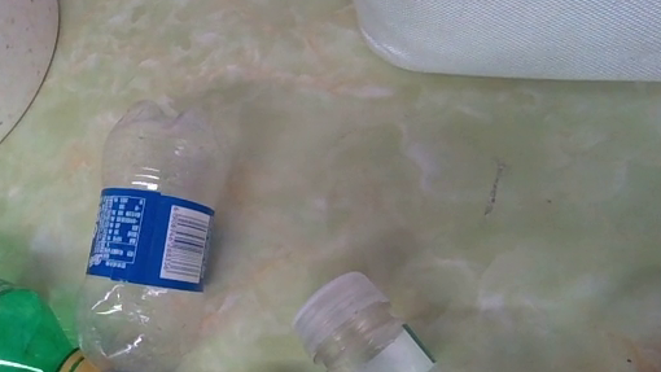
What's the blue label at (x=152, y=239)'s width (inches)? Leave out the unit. 2.0
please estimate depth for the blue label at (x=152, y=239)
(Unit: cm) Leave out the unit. 22.5
